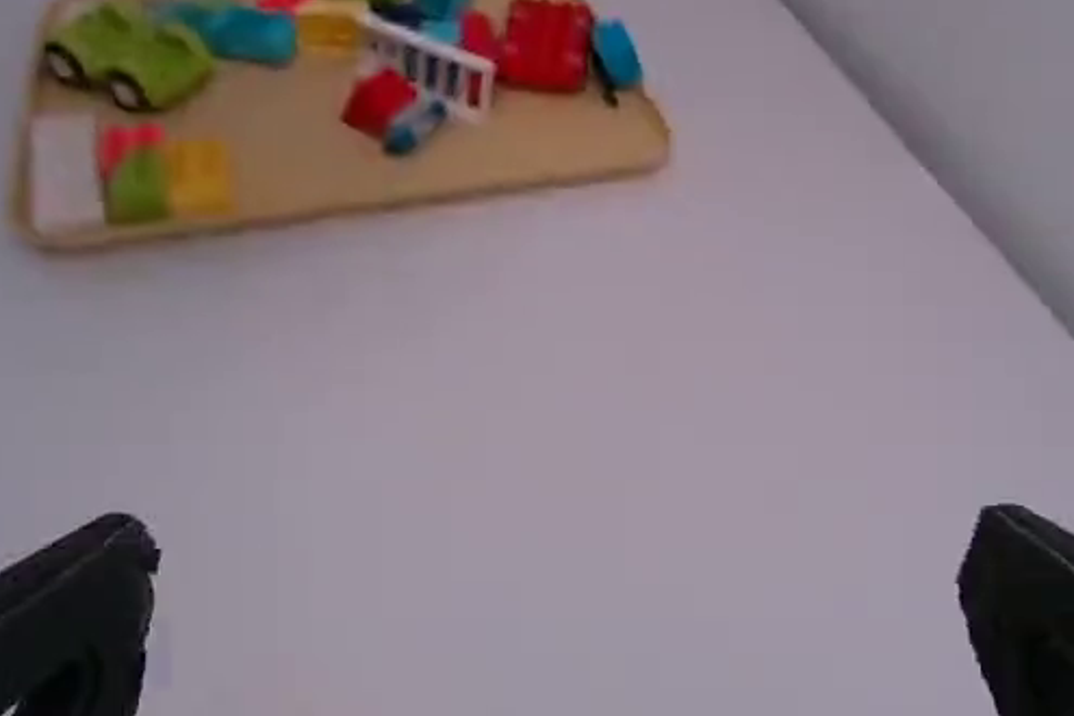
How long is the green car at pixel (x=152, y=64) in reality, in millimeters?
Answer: My estimate is 90mm.
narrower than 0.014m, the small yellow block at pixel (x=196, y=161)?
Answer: No
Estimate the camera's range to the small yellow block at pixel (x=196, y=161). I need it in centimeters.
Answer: The camera is 46.8cm from the small yellow block at pixel (x=196, y=161).
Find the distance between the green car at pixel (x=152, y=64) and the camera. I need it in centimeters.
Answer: The camera is 52.3cm from the green car at pixel (x=152, y=64).
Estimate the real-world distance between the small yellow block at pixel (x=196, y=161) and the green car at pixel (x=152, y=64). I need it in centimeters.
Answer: I get 10.0cm.
